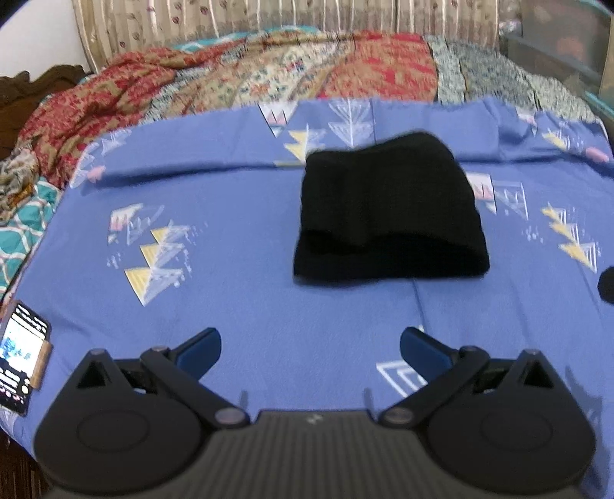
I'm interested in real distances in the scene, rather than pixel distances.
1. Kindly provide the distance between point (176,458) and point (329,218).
Around 9.8 inches, point to point.
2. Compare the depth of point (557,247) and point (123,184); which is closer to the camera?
That would be point (557,247).
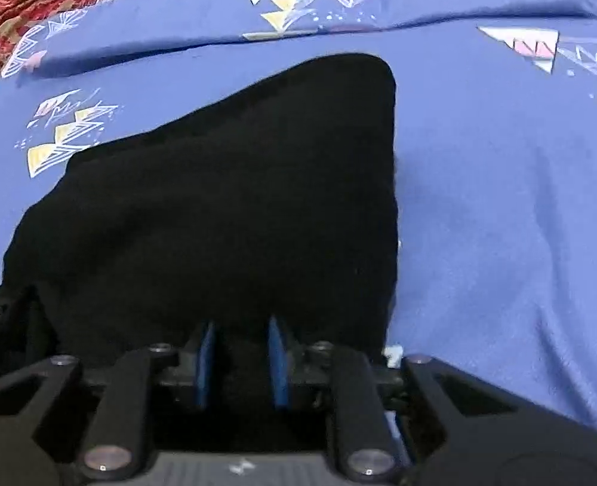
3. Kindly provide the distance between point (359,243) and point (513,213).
Around 4.4 inches, point to point.
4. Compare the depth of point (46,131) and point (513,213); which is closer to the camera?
That would be point (513,213).
